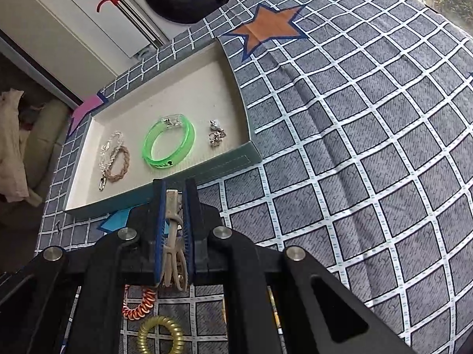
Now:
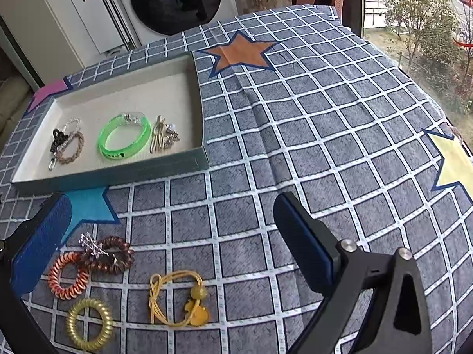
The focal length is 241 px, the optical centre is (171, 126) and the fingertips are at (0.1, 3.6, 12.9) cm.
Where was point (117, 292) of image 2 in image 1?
[185, 306]
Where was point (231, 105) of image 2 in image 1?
[272, 86]
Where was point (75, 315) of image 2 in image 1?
[145, 334]
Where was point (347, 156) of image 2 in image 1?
[403, 120]
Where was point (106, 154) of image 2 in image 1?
[154, 165]
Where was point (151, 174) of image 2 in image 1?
[203, 178]
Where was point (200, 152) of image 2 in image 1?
[249, 146]
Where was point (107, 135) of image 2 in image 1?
[150, 145]
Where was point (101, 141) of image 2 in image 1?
[147, 152]
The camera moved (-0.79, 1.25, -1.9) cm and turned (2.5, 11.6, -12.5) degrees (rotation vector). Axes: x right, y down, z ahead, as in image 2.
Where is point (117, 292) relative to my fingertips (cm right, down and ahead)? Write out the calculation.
Match in image 1: (185, 306)
Lens distortion: too large to triangulate
Estimated depth ≈ 18.1 cm
Right of the camera ≈ -4.9 cm
Down from the camera ≈ 15.5 cm
From the fingertips = (right, down, depth) - fingertips = (-4.9, 15.5, 18.1) - (0.1, 3.6, 12.9) = (-5.0, 11.9, 5.2) cm
Between the fingers? no
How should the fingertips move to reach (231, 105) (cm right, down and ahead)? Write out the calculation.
Match in image 1: (272, 86)
Lens distortion: too large to triangulate
Estimated depth ≈ 30.8 cm
Right of the camera ≈ 7.9 cm
Down from the camera ≈ -2.7 cm
From the fingertips = (right, down, depth) - fingertips = (7.9, -2.7, 30.8) - (0.1, 3.6, 12.9) = (7.8, -6.3, 17.9) cm
Between the fingers? no
